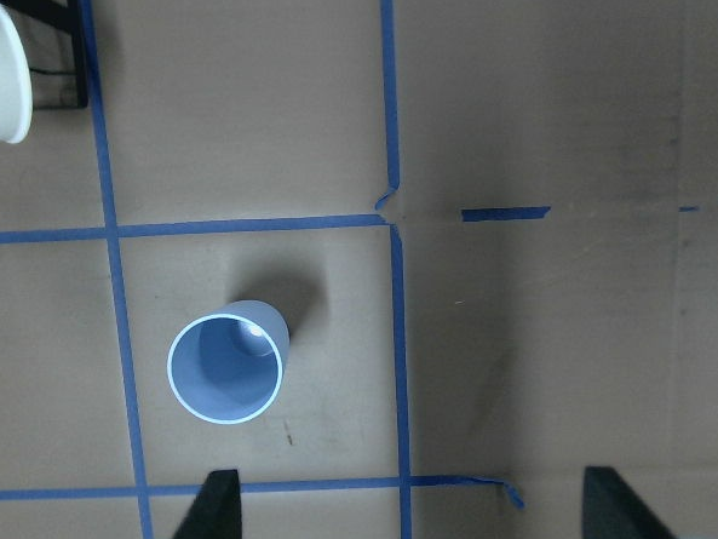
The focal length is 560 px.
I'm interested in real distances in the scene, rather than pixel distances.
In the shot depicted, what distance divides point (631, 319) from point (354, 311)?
24.0cm

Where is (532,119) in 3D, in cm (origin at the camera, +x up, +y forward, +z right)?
(12.3, 45.4, 14.1)

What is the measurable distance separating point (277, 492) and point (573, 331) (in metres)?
0.30

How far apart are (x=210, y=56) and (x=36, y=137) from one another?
16.0 centimetres

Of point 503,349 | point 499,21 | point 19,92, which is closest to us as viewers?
point 19,92

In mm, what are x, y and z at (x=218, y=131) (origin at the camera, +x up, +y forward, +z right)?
(113, 463, -115)

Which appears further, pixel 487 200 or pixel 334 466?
pixel 334 466

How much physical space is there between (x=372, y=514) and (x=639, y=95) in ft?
1.42

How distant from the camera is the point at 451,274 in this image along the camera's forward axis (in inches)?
18.78

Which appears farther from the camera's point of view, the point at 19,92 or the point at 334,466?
the point at 334,466

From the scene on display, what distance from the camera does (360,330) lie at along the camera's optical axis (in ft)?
1.60

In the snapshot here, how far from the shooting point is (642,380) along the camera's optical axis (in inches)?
19.20

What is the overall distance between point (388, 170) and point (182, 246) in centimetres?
18.6

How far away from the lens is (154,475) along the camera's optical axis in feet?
1.69

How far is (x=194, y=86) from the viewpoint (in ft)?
1.50

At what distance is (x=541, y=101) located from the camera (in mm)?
451

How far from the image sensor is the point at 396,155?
18.18 inches

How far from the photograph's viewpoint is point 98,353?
0.50m

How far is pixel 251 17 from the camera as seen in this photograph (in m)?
0.45

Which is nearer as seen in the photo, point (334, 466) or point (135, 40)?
point (135, 40)

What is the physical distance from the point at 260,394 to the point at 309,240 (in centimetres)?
13.3

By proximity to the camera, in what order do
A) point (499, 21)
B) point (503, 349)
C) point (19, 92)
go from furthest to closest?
point (503, 349) → point (499, 21) → point (19, 92)

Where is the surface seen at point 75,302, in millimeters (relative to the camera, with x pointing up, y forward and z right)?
(-28, 491, -245)
